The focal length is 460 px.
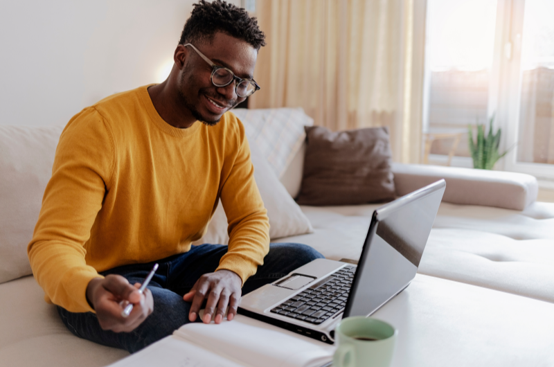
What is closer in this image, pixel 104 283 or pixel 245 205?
pixel 104 283

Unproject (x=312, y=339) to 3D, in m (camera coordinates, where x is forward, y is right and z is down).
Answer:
(0.73, 0.06, 0.25)

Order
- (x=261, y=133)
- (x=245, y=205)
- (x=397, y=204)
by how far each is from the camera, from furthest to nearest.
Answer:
(x=261, y=133), (x=245, y=205), (x=397, y=204)

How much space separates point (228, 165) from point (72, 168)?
46cm

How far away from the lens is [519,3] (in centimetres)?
275

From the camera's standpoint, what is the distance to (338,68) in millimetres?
3059

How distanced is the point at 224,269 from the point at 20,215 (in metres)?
0.63

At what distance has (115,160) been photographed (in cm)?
100

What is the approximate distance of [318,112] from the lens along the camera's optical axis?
315cm

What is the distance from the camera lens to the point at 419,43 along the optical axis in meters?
2.81

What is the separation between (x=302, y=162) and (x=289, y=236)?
2.15ft

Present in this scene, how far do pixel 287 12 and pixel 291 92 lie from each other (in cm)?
53

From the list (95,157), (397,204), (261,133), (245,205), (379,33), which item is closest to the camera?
(397,204)

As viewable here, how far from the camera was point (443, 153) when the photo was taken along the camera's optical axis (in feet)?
10.7

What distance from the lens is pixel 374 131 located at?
234cm

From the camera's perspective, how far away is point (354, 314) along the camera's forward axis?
2.27 ft

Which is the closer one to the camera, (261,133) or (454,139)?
(261,133)

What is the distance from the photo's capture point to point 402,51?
284cm

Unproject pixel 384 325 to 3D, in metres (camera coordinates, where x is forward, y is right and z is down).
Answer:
(0.53, 0.12, 0.16)

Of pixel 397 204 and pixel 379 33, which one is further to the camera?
pixel 379 33

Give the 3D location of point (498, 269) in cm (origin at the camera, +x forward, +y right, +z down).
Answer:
(139, 67, 26)

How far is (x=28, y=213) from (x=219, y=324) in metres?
0.78

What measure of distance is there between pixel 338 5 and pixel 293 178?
1350 millimetres
